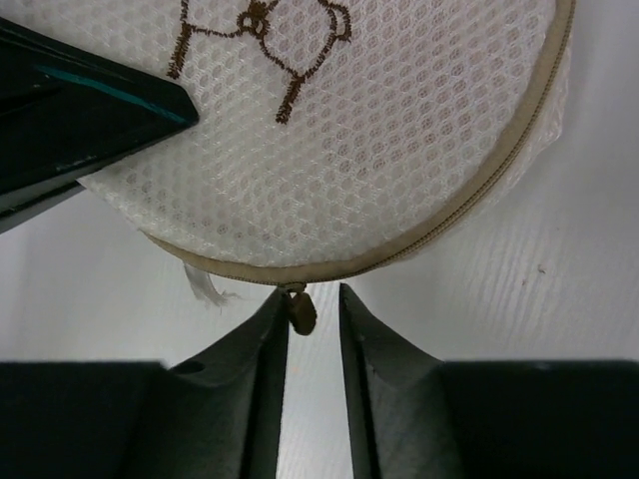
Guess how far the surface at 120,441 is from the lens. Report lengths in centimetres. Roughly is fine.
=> 3 cm
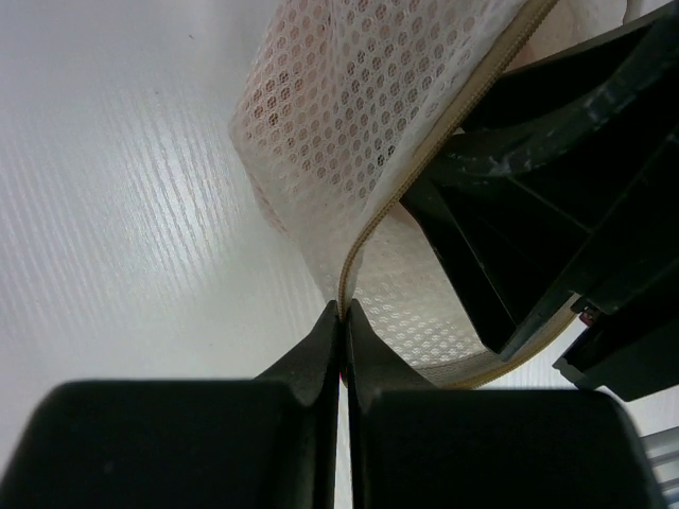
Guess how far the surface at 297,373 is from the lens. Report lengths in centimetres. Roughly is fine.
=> 8 cm
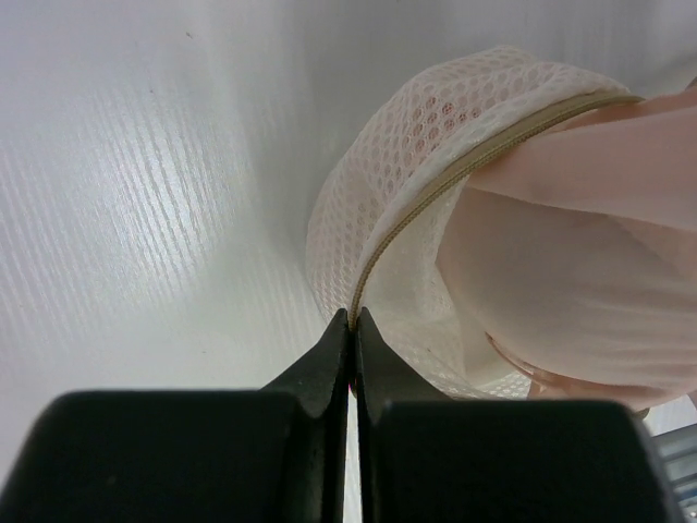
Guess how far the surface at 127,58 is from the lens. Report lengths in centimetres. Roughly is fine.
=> 16 cm
